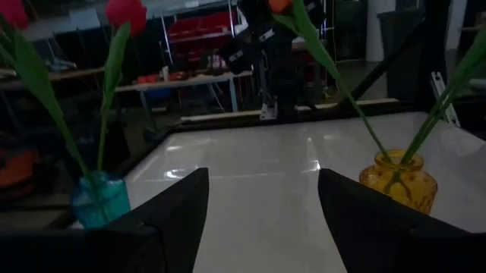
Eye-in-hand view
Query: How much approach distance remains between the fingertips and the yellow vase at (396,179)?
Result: Looks like 12.4 cm.
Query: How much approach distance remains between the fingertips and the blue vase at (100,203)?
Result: Looks like 16.8 cm.
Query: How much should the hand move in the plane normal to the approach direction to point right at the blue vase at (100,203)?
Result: Shift 19.5 cm to the left and 12.9 cm down.
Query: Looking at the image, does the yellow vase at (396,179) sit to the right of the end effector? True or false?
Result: True.
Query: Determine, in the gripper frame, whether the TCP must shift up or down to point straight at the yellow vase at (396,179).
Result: The gripper should go down.
